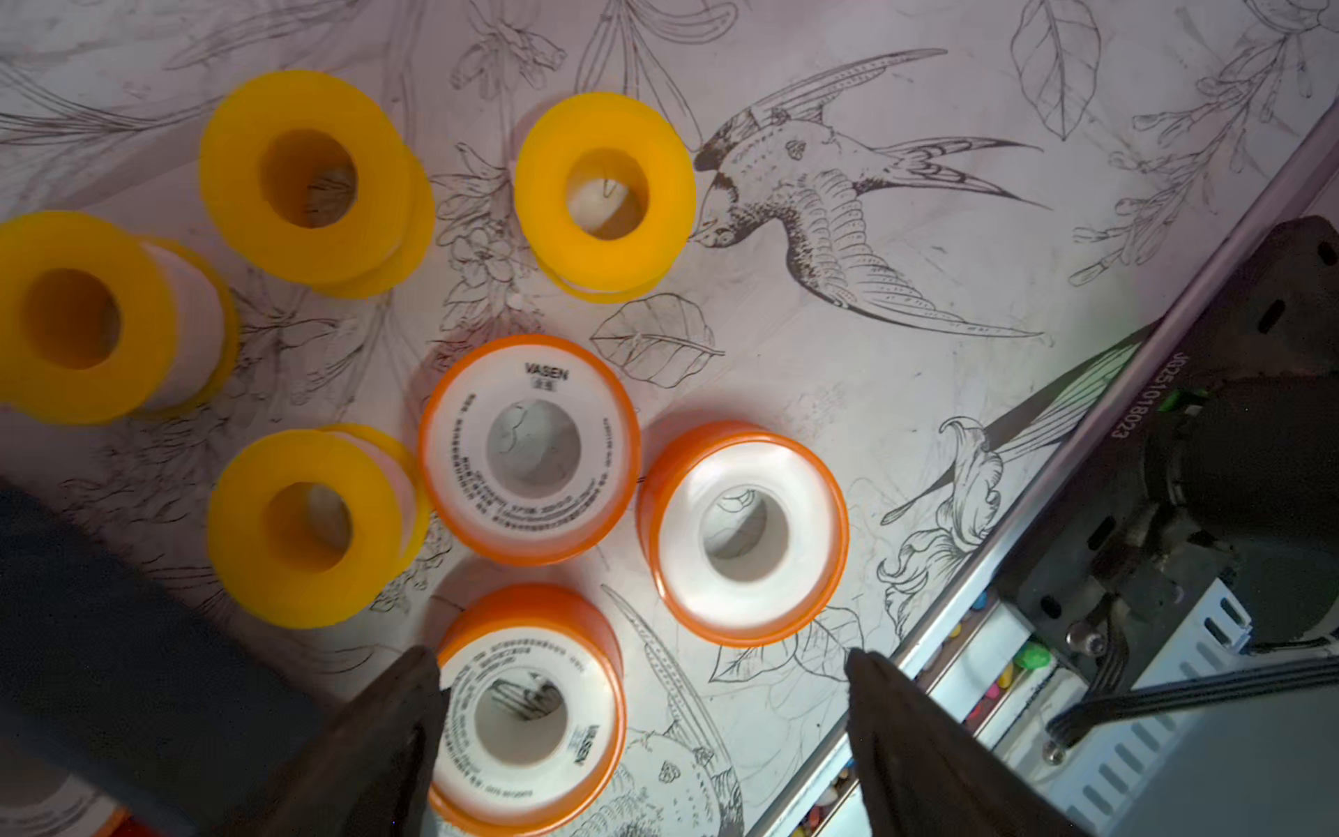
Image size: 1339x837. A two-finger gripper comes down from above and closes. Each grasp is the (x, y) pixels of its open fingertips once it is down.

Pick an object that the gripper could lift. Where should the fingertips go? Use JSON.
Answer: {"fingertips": [[534, 312], [545, 570]]}

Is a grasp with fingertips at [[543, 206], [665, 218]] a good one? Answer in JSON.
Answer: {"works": false, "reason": "too_narrow"}

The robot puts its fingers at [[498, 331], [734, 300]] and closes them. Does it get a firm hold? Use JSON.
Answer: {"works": false, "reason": "slips"}

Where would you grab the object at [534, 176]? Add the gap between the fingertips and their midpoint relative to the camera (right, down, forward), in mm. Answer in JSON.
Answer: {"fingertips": [[489, 199], [714, 226]], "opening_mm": 79, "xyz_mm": [-15, -66, 166]}

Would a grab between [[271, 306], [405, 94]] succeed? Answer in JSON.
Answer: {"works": true}

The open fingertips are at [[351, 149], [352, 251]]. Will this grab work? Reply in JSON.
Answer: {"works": false, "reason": "too_narrow"}

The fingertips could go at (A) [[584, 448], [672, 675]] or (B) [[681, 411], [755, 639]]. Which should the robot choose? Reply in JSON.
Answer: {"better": "B", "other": "slips"}

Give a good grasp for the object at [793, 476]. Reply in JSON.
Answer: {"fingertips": [[650, 615], [814, 430]]}

